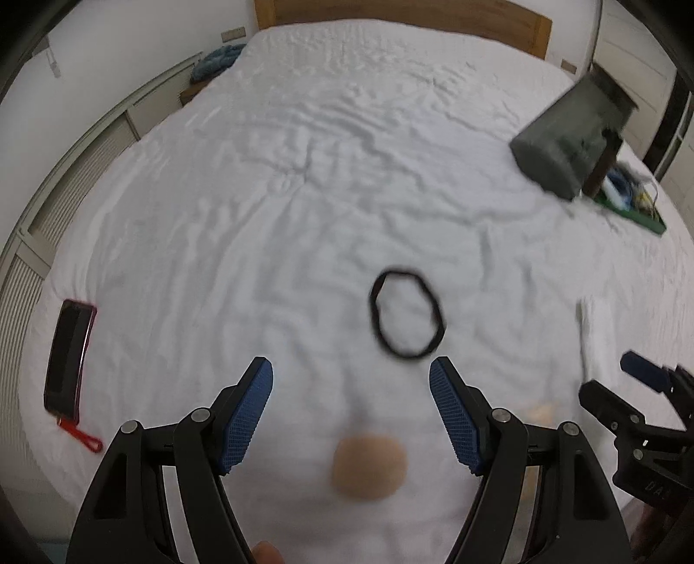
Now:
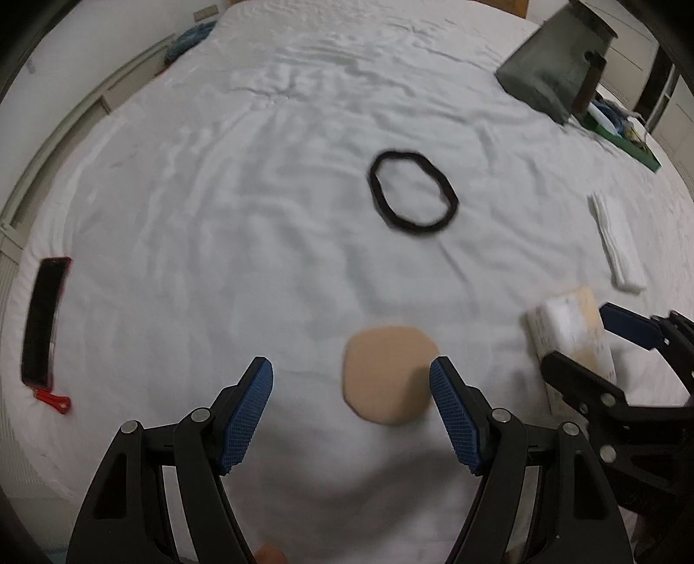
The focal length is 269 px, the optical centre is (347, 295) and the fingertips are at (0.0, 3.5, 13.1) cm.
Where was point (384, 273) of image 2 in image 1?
[373, 393]
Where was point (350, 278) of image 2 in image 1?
[344, 395]
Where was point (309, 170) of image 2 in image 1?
[317, 285]
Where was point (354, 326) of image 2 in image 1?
[344, 433]
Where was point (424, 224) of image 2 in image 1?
[411, 351]
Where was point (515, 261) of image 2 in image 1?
[487, 380]
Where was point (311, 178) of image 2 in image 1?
[319, 294]
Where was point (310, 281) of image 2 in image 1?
[314, 394]
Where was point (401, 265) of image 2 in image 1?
[387, 387]
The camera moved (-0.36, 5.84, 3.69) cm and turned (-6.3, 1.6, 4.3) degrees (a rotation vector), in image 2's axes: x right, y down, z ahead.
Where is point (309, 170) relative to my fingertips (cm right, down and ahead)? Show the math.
In image 1: (317, 285)
Lens distortion: too large to triangulate
Depth ≈ 17.3 cm
Right of the camera ≈ -2.7 cm
Down from the camera ≈ -8.8 cm
From the fingertips = (right, down, depth) - fingertips = (-2.7, -8.8, 17.3) - (0.0, 3.5, 13.1) = (-2.7, -12.3, 4.2) cm
Would closing now pinch that exact spot? no
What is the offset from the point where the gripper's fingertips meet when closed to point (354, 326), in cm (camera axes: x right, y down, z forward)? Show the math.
In image 1: (344, 433)
Lens distortion: too large to triangulate
Depth ≈ 13.6 cm
Right of the camera = (x - centre x) · depth / focal length = (354 - 347) · 13.6 / 269 = 0.4 cm
Down from the camera = (y - centre y) · depth / focal length = (326 - 295) · 13.6 / 269 = 1.6 cm
From the fingertips = (right, down, depth) - fingertips = (0.4, 1.6, 13.6) - (0.0, 3.5, 13.1) = (0.4, -1.9, 0.5) cm
Would closing now pinch that exact spot? maybe
